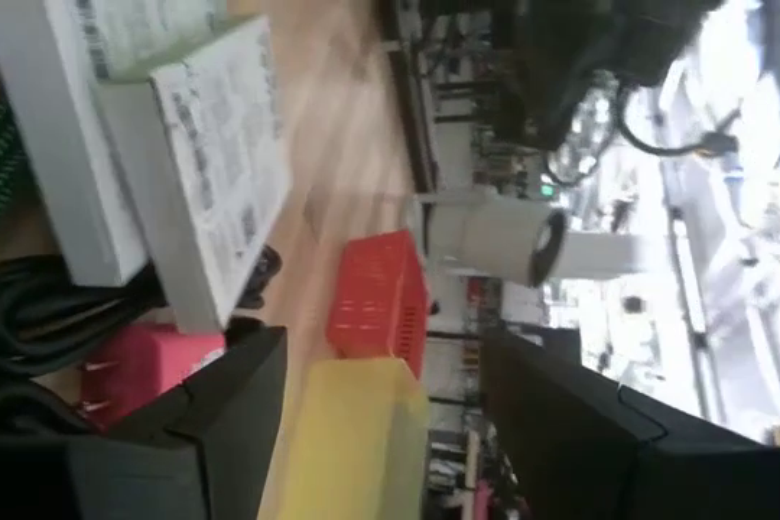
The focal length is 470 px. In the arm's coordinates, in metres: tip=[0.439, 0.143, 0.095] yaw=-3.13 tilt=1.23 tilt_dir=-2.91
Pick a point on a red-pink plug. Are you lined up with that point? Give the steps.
Red-pink plug: pixel (152, 356)
Going straight down, the gripper lands at: (89, 306)
Error right in the image ≈ 0.015 m
Error up in the image ≈ -0.019 m
Image right, in the arm's axes = (cos(yaw), sin(yaw)) = (cos(-3.13), sin(-3.13)) = (-1.000, -0.012)
Image up, in the arm's axes = (-sin(yaw), cos(yaw)) = (0.012, -1.000)
Move = error right · image right + error up · image up = 0.015 · (-1.000, -0.012) + (-0.019) · (0.012, -1.000) = (-0.015, 0.019) m
Goal = tip + move = (0.439, 0.143) + (-0.015, 0.019) = (0.424, 0.162) m
Length of the move = √((-0.015)² + 0.019²) = 0.024 m
Lined up (within 0.02 m)? 0.024 ≥ 0.02, so no
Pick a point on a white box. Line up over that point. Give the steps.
White box: pixel (189, 113)
Going straight down, the gripper lands at: (89, 306)
Error right in the image ≈ 0.013 m
Error up in the image ≈ 0.056 m
Image right, in the arm's axes = (cos(yaw), sin(yaw)) = (cos(-3.13), sin(-3.13)) = (-1.000, -0.012)
Image up, in the arm's axes = (-sin(yaw), cos(yaw)) = (0.012, -1.000)
Move = error right · image right + error up · image up = 0.013 · (-1.000, -0.012) + 0.056 · (0.012, -1.000) = (-0.012, -0.056) m
Goal = tip + move = (0.439, 0.143) + (-0.012, -0.056) = (0.427, 0.087) m
Length of the move = √((-0.012)² + (-0.056)²) = 0.057 m
Already lined up (within 0.02 m)? 0.057 ≥ 0.02, so no
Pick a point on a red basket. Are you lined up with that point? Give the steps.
Red basket: pixel (376, 325)
Going straight down, the gripper lands at: (89, 306)
Error right in the image ≈ 0.241 m
Error up in the image ≈ -0.071 m
Image right, in the arm's axes = (cos(yaw), sin(yaw)) = (cos(-3.13), sin(-3.13)) = (-1.000, -0.012)
Image up, in the arm's axes = (-sin(yaw), cos(yaw)) = (0.012, -1.000)
Move = error right · image right + error up · image up = 0.241 · (-1.000, -0.012) + (-0.071) · (0.012, -1.000) = (-0.242, 0.068) m
Goal = tip + move = (0.439, 0.143) + (-0.242, 0.068) = (0.197, 0.211) m
Length of the move = √((-0.242)² + 0.068²) = 0.251 m
Lined up (within 0.02 m)? 0.251 ≥ 0.02, so no
